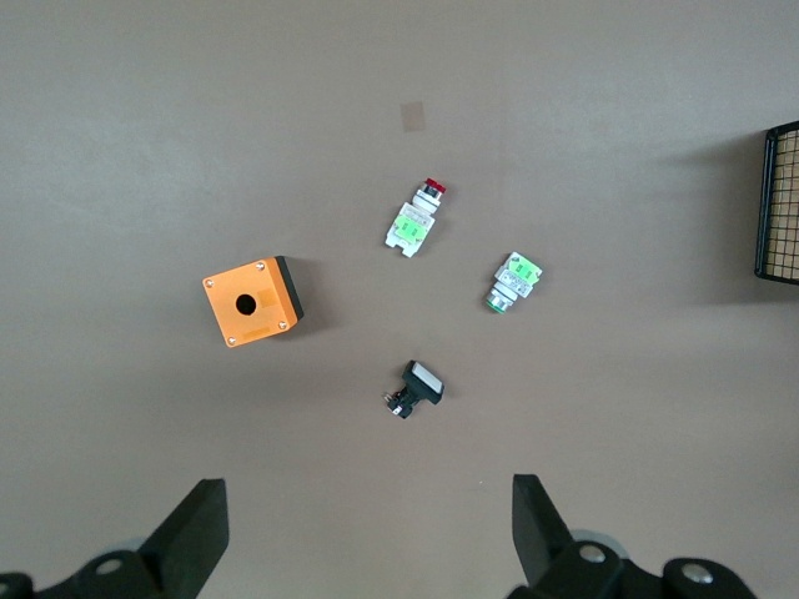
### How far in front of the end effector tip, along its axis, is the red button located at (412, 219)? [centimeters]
35.7 centimeters.

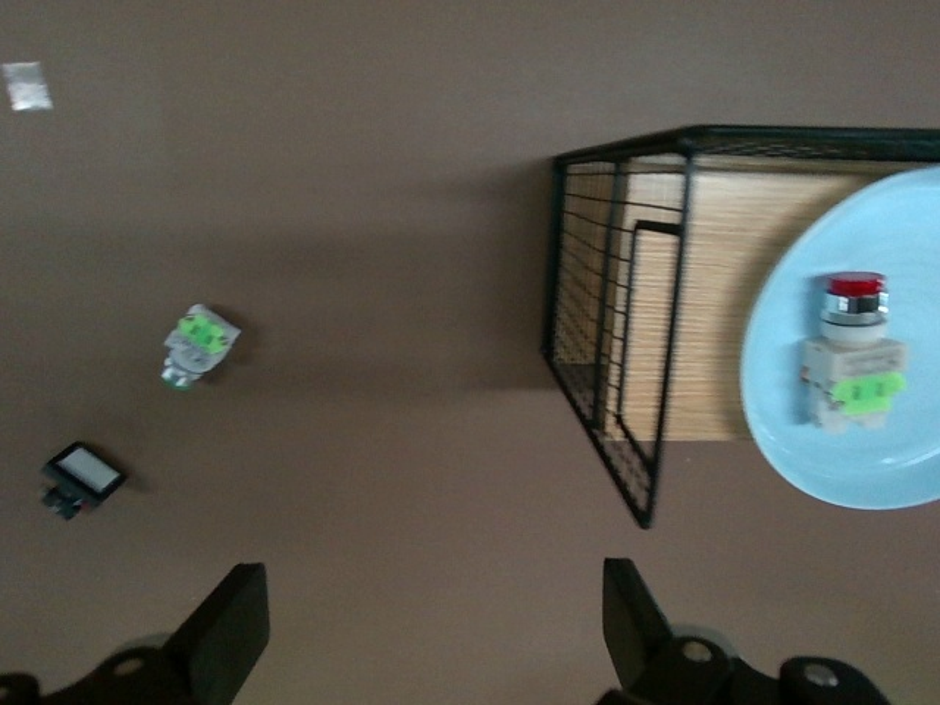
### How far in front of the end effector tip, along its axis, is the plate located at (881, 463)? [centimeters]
17.2 centimeters.

